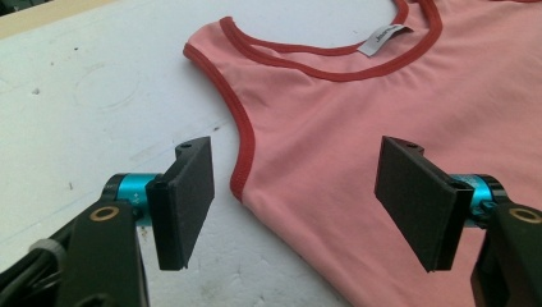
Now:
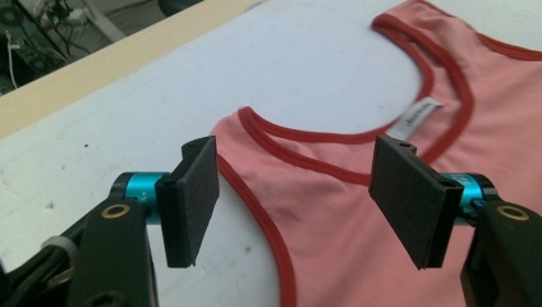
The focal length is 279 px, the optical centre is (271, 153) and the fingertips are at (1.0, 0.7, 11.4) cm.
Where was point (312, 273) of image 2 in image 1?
[272, 141]
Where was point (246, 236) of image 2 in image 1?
[215, 119]
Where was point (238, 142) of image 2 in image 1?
[218, 47]
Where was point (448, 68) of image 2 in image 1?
[421, 3]
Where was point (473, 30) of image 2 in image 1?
out of view
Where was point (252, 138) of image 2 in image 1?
[231, 43]
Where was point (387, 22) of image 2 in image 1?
out of view
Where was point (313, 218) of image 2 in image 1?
[279, 104]
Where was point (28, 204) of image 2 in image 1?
[15, 89]
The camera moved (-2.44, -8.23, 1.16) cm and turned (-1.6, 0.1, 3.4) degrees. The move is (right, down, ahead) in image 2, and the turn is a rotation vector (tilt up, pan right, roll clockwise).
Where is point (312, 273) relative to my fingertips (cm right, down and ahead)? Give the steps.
In image 1: (272, 141)
Lens distortion: small
Without the rotation = (272, 141) rotated by (1.6, -0.1, -3.4) degrees = (271, 133)
Parallax in y = 133 - 273 = -140 px
Pixels from centre = 133 - 153 = -20 px
Depth = (focal length · move down - pixels from centre · move ahead) / parallax = (279 · (-8.23) - (-20) · 1.16) / (-140) = (-2296.17 - (-23.2)) / (-140) = -2272.97 / (-140) = 16.2 cm
Right of the camera = (x - centre x) · depth / focal length = (312 - 271) · 16.2 / 279 = 2.4 cm
Down from the camera = (y - centre y) · depth / focal length = (273 - 153) · 16.2 / 279 = 7.0 cm
Offset = (right, down, depth) - fingertips = (2.4, 7.0, 16.2) - (1.0, 0.7, 11.4) = (1.4, 6.3, 4.8) cm
Would closing now pinch that exact spot? no
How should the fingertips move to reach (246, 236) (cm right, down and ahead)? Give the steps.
In image 1: (215, 119)
Lens distortion: small
Without the rotation = (215, 119) rotated by (1.6, -0.1, -3.4) degrees = (212, 114)
Parallax in y = 114 - 236 = -122 px
Pixels from centre = 114 - 153 = -39 px
Depth = (focal length · move down - pixels from centre · move ahead) / parallax = (279 · (-8.23) - (-39) · 1.16) / (-122) = (-2296.17 - (-45.24)) / (-122) = -2250.93 / (-122) = 18.5 cm
Right of the camera = (x - centre x) · depth / focal length = (246 - 271) · 18.5 / 279 = -1.7 cm
Down from the camera = (y - centre y) · depth / focal length = (236 - 153) · 18.5 / 279 = 5.5 cm
Offset = (right, down, depth) - fingertips = (-1.7, 5.5, 18.5) - (1.0, 0.7, 11.4) = (-2.7, 4.8, 7.1) cm
Would closing now pinch that exact spot? no
